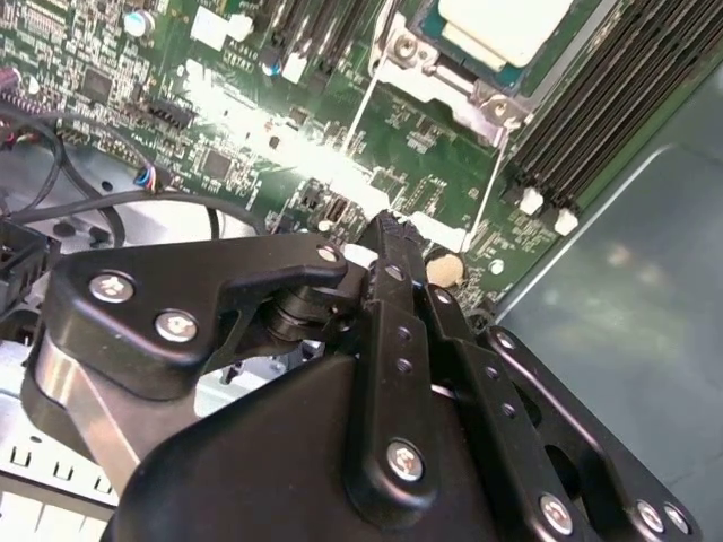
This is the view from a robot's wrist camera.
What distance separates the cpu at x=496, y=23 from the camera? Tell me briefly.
It's about 16.7 cm away.

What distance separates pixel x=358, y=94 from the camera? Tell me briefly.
It's about 19.0 cm away.

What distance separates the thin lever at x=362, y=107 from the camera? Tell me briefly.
It's about 19.3 cm away.

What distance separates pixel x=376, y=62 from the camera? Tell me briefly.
It's about 18.3 cm away.

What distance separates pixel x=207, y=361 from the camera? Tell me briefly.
It's about 7.0 cm away.

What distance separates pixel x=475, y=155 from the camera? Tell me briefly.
It's about 20.3 cm away.

